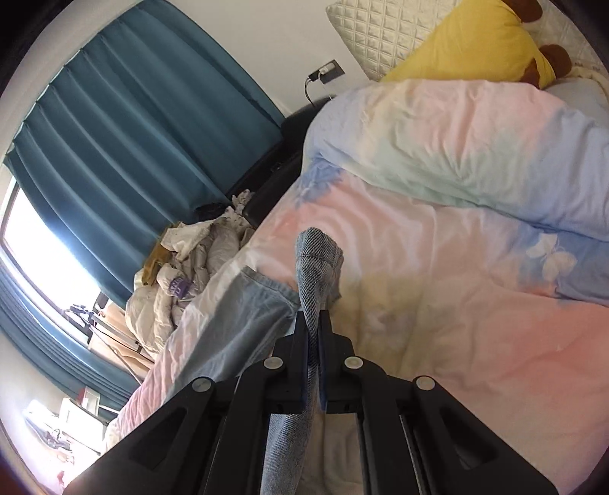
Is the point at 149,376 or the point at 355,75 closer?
the point at 149,376

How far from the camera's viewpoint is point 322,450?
0.628ft

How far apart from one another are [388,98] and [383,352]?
0.406 metres

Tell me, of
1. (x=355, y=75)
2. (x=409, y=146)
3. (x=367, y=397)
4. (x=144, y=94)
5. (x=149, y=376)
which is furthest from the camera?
(x=144, y=94)

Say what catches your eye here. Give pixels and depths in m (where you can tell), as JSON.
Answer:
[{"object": "bed", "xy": [437, 304], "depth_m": 0.220}, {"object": "blue curtain", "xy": [144, 126], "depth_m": 0.993}, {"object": "jeans", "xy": [318, 266]}]

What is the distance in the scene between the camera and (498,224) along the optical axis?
21.8 cm

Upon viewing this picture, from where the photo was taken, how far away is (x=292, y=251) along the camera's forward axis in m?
0.457

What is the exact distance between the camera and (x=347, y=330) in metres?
0.281

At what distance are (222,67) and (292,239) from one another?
1.475 m

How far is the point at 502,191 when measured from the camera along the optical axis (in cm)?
20.7

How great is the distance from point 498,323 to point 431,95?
0.337 meters

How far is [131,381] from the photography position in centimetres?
132.6

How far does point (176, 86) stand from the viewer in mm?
1009

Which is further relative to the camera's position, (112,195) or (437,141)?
(112,195)

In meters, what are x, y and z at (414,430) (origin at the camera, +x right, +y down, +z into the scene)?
(0.034, 0.057, 0.054)

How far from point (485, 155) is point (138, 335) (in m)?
1.435

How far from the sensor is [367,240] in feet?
1.180

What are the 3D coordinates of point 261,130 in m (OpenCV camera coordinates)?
(-0.331, -0.864, 1.420)
